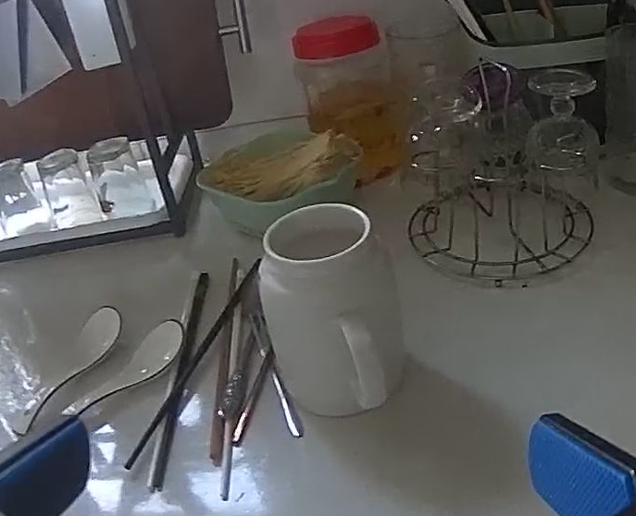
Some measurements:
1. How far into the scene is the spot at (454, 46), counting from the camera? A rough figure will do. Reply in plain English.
The range from the camera to the spot at (454, 46) is 64 cm.
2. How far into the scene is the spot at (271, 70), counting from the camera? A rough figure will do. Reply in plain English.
The range from the camera to the spot at (271, 70) is 77 cm.
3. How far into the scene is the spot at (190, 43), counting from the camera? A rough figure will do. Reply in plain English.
The range from the camera to the spot at (190, 43) is 69 cm.
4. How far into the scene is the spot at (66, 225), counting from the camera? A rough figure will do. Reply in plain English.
The range from the camera to the spot at (66, 225) is 73 cm.
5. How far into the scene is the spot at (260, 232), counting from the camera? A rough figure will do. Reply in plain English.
The range from the camera to the spot at (260, 232) is 64 cm.
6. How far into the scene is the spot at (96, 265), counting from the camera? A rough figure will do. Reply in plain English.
The range from the camera to the spot at (96, 265) is 68 cm.
